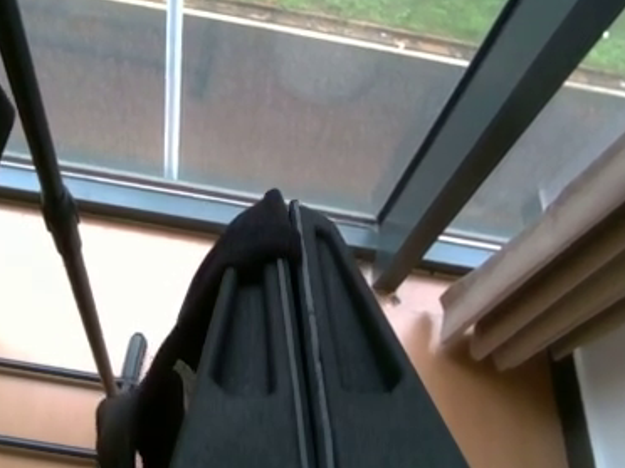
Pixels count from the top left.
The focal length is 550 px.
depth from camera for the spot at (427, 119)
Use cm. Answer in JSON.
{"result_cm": 124.7}
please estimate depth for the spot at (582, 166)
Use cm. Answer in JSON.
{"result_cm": 130.6}
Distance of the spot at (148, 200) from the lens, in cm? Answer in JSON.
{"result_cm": 141.9}
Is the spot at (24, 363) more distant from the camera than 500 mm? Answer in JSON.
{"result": true}
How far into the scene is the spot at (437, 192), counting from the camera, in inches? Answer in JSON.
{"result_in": 45.8}
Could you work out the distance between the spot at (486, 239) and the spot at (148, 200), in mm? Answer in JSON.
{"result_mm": 924}
